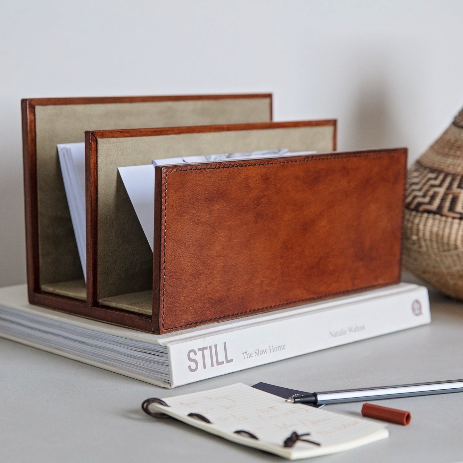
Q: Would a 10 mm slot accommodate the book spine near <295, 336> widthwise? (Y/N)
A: N
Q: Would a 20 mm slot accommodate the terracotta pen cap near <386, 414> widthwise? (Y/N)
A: Y
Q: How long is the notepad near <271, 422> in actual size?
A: 143 mm
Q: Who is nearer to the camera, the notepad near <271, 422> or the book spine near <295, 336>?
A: the notepad
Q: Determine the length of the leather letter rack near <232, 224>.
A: 276 mm
